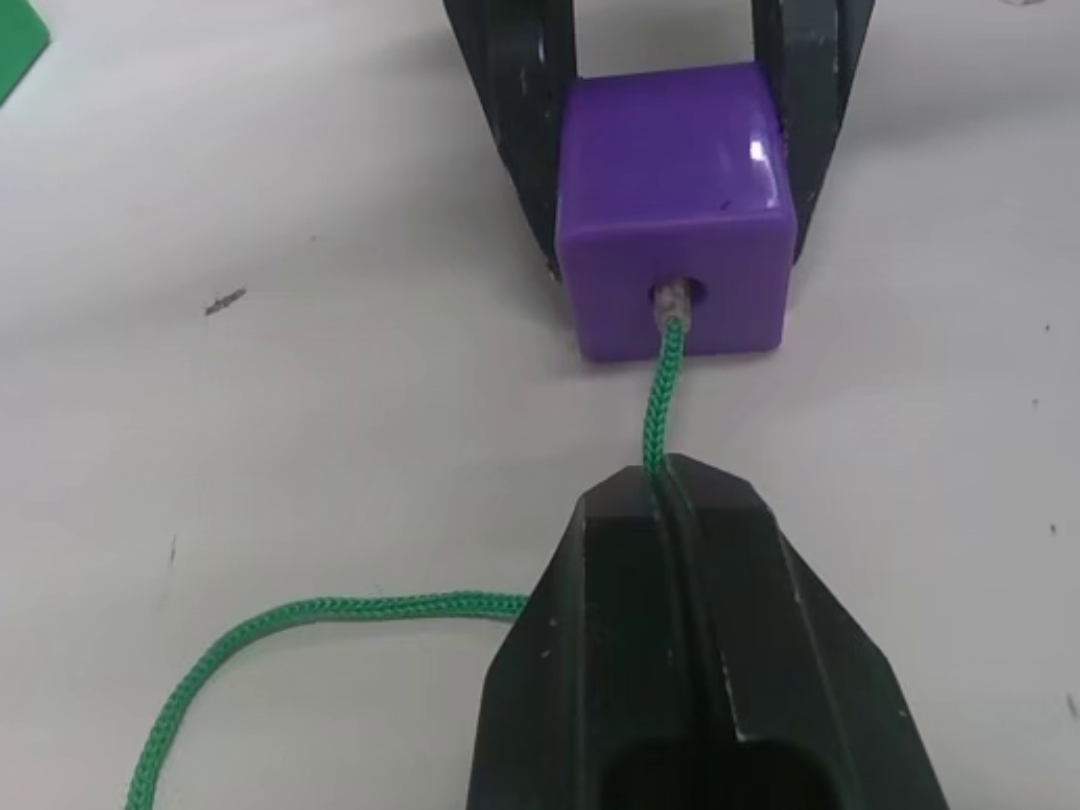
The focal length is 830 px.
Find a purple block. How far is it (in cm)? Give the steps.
Pixel: (673, 163)
Edge pixels: (558, 221), (792, 205)
Size in pixels = √((792 - 558)² + (221 - 205)²) = 235 px
Actual size ≈ 2.9 cm
Distance = focal length · actual size / size in pixels = 830 · 2.9 / 235 = 10.2 cm
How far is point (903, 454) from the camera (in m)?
0.107
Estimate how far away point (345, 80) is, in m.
0.170
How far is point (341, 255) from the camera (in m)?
0.141
